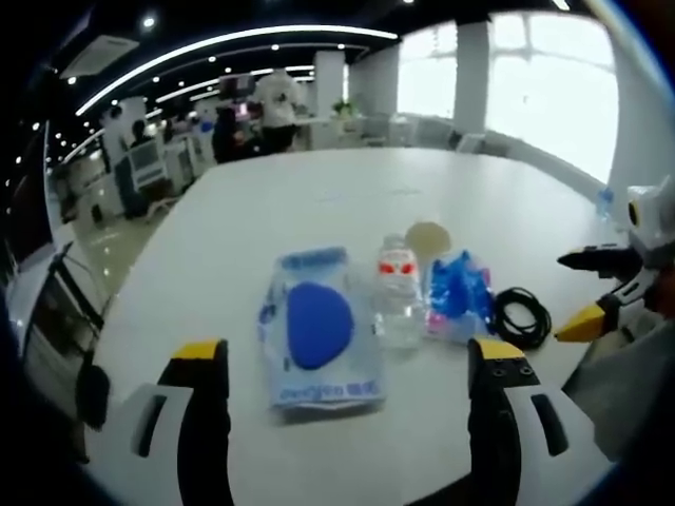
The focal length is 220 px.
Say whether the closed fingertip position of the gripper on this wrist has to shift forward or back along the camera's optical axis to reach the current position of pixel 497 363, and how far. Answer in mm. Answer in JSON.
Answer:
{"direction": "back", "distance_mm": 56}

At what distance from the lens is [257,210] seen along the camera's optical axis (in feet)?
1.602

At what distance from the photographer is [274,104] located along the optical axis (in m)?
2.059

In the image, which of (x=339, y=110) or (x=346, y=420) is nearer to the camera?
(x=346, y=420)

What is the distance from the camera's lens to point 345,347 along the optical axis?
8.56 inches

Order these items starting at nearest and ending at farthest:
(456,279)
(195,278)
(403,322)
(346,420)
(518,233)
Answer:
1. (346,420)
2. (403,322)
3. (456,279)
4. (195,278)
5. (518,233)

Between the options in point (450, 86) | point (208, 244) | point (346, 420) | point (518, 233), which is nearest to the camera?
point (346, 420)

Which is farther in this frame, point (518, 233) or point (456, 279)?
point (518, 233)

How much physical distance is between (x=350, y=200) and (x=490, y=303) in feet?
1.242

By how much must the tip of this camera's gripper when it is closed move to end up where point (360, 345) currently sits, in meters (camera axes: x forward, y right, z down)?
(0.094, 0.017, 0.052)

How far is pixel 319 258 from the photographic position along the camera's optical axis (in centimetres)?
30.3

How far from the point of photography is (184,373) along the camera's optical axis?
0.063 meters

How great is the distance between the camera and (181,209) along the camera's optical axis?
1.707 ft

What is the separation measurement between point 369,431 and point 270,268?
261 millimetres

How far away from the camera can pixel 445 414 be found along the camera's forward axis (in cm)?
15.4

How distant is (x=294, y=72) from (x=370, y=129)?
3514 millimetres

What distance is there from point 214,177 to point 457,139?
2.570m

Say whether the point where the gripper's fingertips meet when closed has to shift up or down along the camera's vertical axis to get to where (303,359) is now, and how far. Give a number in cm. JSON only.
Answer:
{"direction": "down", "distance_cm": 6.2}

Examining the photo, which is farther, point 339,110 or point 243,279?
point 339,110

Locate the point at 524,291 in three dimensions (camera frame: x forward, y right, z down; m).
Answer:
(0.259, 0.273, 0.068)

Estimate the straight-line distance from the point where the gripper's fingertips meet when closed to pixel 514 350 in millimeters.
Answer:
94

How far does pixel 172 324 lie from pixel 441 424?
0.342 meters

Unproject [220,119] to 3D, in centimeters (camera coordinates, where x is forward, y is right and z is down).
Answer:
(180.9, -132.4, -134.6)

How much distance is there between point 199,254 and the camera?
351 mm

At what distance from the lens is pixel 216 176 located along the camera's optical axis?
29.69 inches

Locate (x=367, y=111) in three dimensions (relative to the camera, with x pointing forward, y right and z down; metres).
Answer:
(4.740, 0.513, -3.322)

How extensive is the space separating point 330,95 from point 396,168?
194.68 inches
